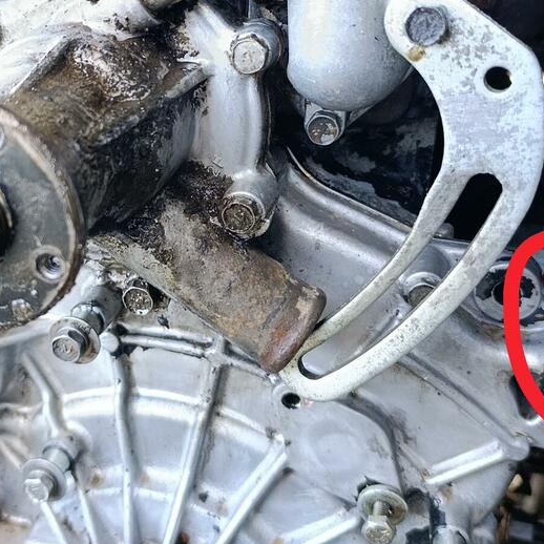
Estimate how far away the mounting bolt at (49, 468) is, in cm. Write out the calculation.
Edge pixels: (60, 440), (37, 502)
Actual size ≈ 3.1 cm
Apparent size = √((60 − 37)² + (502 − 440)²) = 66 px
Focal length ≈ 820 px
Depth = focal length × actual size / apparent size = 820 × 3.1 / 66 = 38.5 cm
